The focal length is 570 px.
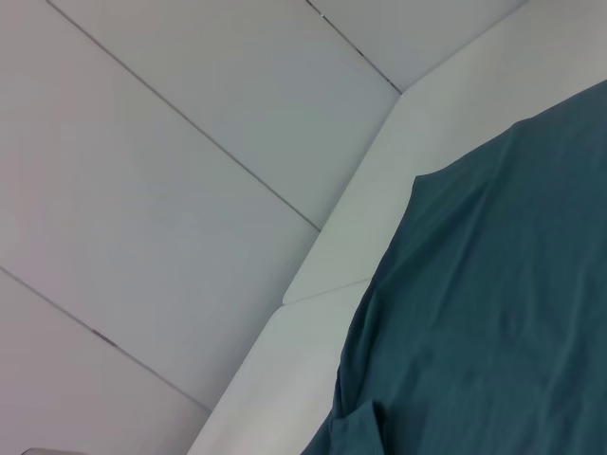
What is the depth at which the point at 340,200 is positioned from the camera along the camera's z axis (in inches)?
46.08

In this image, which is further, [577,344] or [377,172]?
[377,172]

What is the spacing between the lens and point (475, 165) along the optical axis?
710 mm

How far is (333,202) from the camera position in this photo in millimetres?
1173

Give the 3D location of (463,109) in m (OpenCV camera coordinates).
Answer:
(0.244, -0.193, 0.911)

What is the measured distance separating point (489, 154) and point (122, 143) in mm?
611

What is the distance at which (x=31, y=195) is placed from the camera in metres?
0.906

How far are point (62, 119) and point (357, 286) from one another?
0.551m

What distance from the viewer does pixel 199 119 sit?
3.459 ft

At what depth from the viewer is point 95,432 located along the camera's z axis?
35.27 inches

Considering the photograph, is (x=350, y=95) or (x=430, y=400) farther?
(x=350, y=95)

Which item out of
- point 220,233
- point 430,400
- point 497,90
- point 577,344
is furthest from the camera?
point 220,233

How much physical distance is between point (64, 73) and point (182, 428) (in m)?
0.617

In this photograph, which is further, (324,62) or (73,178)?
(324,62)

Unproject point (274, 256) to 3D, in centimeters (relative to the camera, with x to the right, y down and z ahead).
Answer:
(-6.5, 4.8, 109.3)

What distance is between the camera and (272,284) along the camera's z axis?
108.1 centimetres

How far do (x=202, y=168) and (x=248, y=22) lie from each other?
31.1 centimetres

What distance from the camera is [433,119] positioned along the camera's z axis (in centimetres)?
99.6

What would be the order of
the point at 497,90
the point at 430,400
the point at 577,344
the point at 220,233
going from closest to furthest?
the point at 577,344, the point at 430,400, the point at 497,90, the point at 220,233

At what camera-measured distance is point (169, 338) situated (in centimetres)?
97.3

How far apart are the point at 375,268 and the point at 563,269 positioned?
348 millimetres

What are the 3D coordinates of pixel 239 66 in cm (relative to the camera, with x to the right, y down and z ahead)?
(-13.2, -31.5, 110.4)

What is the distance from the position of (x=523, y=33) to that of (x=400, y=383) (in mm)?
626
